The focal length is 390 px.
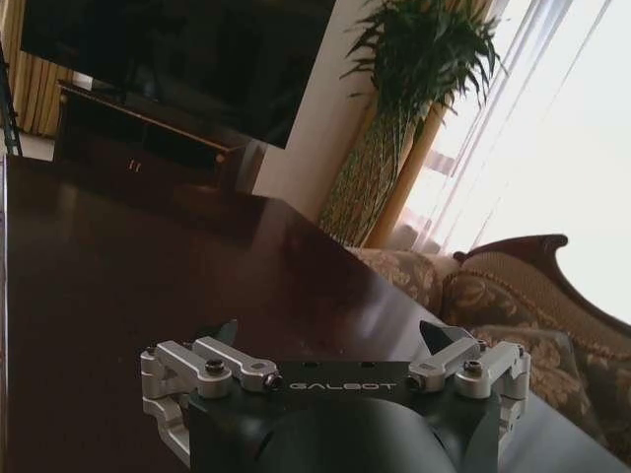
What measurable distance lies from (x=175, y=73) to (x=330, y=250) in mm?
2045

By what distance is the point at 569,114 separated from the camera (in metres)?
1.956

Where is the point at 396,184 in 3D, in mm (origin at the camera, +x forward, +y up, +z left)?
(2613, 366, -579)

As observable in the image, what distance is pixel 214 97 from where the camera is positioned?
7.334 ft

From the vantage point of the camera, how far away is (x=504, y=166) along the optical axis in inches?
86.03

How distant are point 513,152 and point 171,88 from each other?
6.531ft

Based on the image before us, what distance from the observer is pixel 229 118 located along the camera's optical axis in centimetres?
226.7

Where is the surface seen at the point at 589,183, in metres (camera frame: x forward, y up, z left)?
(1.875, 0.270, -1.362)

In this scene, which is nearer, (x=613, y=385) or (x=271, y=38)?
(x=613, y=385)

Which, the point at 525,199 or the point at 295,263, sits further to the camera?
the point at 525,199

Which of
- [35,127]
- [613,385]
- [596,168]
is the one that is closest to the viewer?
[613,385]

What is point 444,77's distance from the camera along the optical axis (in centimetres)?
181.8

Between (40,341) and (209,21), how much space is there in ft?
7.518

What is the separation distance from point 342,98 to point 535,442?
2.613 metres

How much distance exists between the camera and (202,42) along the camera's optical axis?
84.68 inches

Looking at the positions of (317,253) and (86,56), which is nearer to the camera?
(317,253)

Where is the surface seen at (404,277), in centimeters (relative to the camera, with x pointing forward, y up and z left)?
(136.1, -13.6, -32.9)

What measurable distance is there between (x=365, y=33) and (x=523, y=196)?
1.201 metres

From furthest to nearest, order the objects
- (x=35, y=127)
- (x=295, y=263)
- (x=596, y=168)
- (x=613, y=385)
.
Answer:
(x=35, y=127)
(x=596, y=168)
(x=613, y=385)
(x=295, y=263)

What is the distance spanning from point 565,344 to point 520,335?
5.03 inches

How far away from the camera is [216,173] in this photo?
2.196 m

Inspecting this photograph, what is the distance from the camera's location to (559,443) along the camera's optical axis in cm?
33.9

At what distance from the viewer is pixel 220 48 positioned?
2155mm
